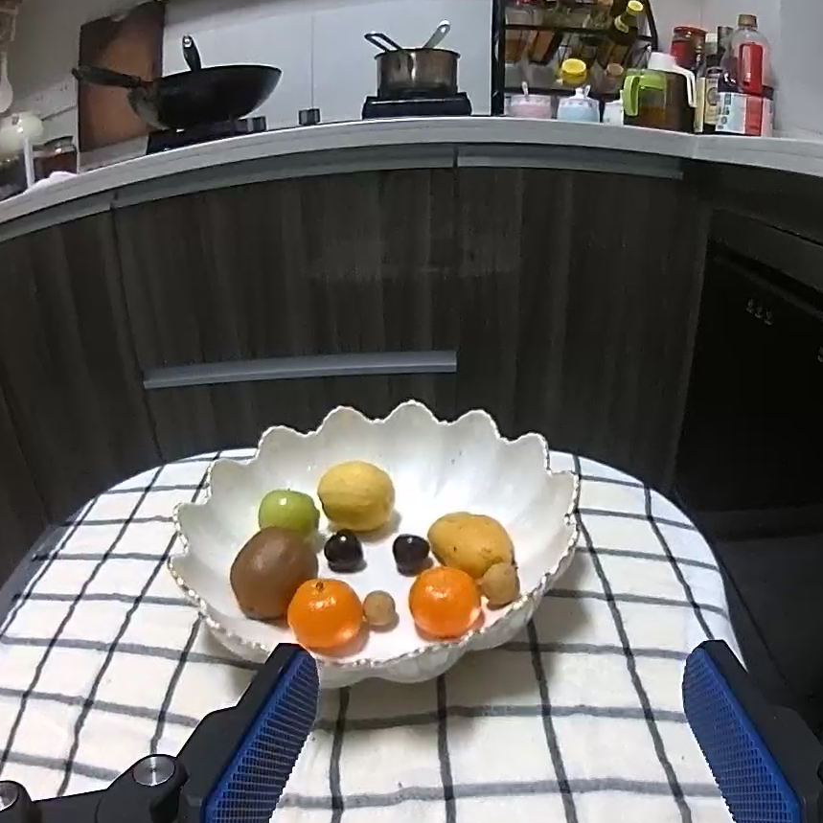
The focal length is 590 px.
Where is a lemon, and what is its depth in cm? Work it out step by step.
Position in the image: (354, 493)
Endpoints: (318, 496), (394, 496)
Apparent size = 394 - 318 = 76 px
Actual size ≈ 5.9 cm
Depth = focal length · actual size / apparent size = 590 · 5.9 / 76 = 45.8 cm
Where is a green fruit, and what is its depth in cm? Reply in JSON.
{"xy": [285, 507], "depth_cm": 41.9}
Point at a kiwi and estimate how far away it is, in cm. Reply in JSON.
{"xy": [275, 559], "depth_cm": 36.5}
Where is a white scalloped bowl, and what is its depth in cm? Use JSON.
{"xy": [461, 464], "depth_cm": 50.2}
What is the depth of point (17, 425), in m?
0.949
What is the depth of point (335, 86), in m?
1.140
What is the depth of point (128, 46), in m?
0.956
